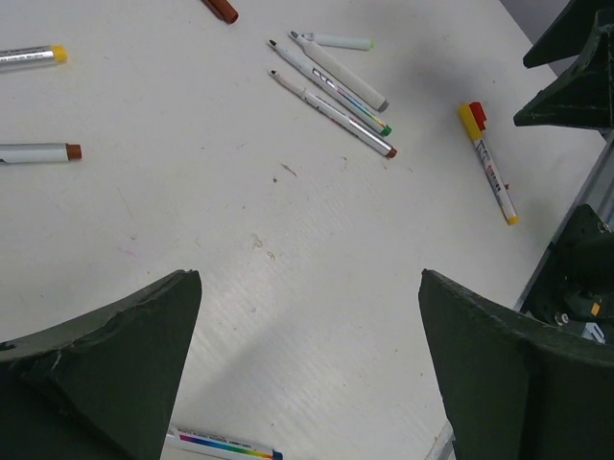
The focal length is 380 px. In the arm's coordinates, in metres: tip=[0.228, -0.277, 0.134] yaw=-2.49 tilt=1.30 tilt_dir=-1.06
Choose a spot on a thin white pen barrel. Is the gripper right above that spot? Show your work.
Thin white pen barrel: at (11, 152)
Where the gripper would land: (233, 321)
Gap right in the picture ≈ -0.140 m
Gap up in the picture ≈ 0.083 m
Picture right, in the arm's axes = (cos(yaw), sin(yaw)) = (cos(-2.49), sin(-2.49)) = (-0.795, -0.606)
Picture up, in the arm's axes = (-sin(yaw), cos(yaw)) = (0.606, -0.795)
Move = gap right × picture right + gap up × picture up = -0.140 × (-0.795, -0.606) + 0.083 × (0.606, -0.795) = (0.162, 0.019) m
New position = tip + move = (0.228, -0.277) + (0.162, 0.019) = (0.390, -0.258) m
Length of the move = √(0.162² + 0.019²) = 0.163 m
Lined up (within 0.02 m)? 0.163 ≥ 0.02, so no
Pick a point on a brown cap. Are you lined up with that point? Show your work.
Brown cap: at (73, 149)
Where the gripper would land: (233, 321)
Gap right in the picture ≈ -0.111 m
Gap up in the picture ≈ 0.094 m
Picture right, in the arm's axes = (cos(yaw), sin(yaw)) = (cos(-2.49), sin(-2.49)) = (-0.795, -0.606)
Picture up, in the arm's axes = (-sin(yaw), cos(yaw)) = (0.606, -0.795)
Move = gap right × picture right + gap up × picture up = -0.111 × (-0.795, -0.606) + 0.094 × (0.606, -0.795) = (0.145, -0.007) m
New position = tip + move = (0.228, -0.277) + (0.145, -0.007) = (0.373, -0.284) m
Length of the move = √(0.145² + (-0.007)²) = 0.145 m
Lined up (within 0.02 m)? 0.145 ≥ 0.02, so no
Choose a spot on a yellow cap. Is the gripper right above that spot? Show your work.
Yellow cap: at (59, 50)
Where the gripper would land: (233, 321)
Gap right in the picture ≈ -0.134 m
Gap up in the picture ≈ 0.161 m
Picture right, in the arm's axes = (cos(yaw), sin(yaw)) = (cos(-2.49), sin(-2.49)) = (-0.795, -0.606)
Picture up, in the arm's axes = (-sin(yaw), cos(yaw)) = (0.606, -0.795)
Move = gap right × picture right + gap up × picture up = -0.134 × (-0.795, -0.606) + 0.161 × (0.606, -0.795) = (0.204, -0.047) m
New position = tip + move = (0.228, -0.277) + (0.204, -0.047) = (0.432, -0.324) m
Length of the move = √(0.204² + (-0.047)²) = 0.209 m
Lined up (within 0.02 m)? 0.209 ≥ 0.02, so no
